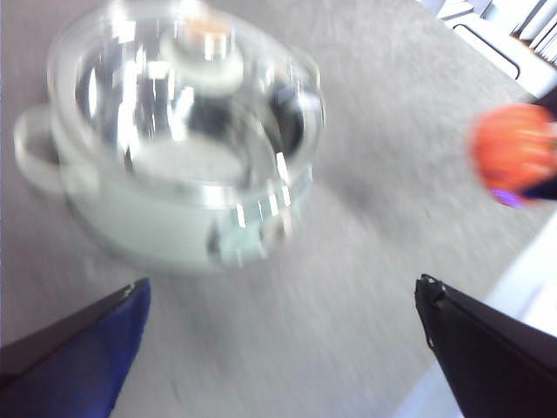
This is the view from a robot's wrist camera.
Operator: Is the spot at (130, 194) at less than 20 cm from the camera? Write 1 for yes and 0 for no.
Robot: 0
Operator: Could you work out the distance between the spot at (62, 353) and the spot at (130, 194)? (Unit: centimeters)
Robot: ~24.4 cm
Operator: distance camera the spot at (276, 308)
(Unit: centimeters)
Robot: ~41.4 cm
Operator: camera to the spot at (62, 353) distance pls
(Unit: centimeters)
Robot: ~8.5 cm
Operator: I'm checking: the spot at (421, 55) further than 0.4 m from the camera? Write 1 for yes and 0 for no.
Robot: 1
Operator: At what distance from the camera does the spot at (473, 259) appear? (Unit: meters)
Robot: ~0.528 m
